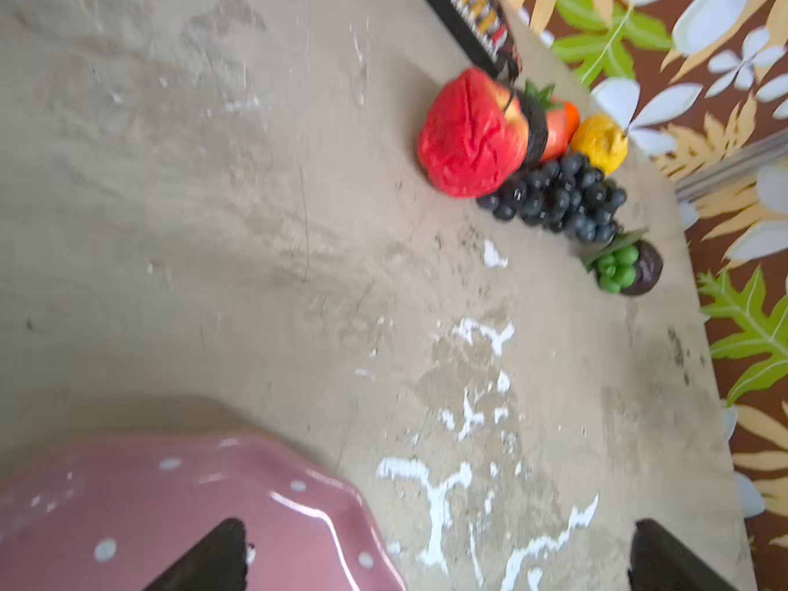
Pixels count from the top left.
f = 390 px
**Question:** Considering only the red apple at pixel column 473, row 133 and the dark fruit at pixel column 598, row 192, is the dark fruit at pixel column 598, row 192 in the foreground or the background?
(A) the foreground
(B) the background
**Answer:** B

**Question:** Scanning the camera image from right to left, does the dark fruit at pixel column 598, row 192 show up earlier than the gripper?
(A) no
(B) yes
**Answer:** B

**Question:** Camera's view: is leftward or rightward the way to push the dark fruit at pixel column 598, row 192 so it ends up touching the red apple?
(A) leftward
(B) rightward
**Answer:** A

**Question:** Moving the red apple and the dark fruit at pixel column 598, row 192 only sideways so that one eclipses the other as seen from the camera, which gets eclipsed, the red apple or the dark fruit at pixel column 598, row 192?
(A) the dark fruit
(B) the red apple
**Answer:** A

